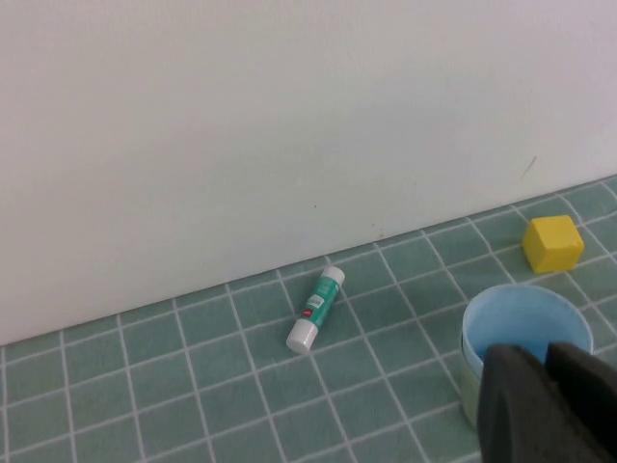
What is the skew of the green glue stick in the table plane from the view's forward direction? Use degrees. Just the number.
29

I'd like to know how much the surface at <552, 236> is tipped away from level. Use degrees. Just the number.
2

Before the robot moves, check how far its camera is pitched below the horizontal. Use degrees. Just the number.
48

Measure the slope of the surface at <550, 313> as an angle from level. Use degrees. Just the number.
67

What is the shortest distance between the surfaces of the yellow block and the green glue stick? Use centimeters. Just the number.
16.5

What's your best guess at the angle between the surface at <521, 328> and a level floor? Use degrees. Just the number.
65

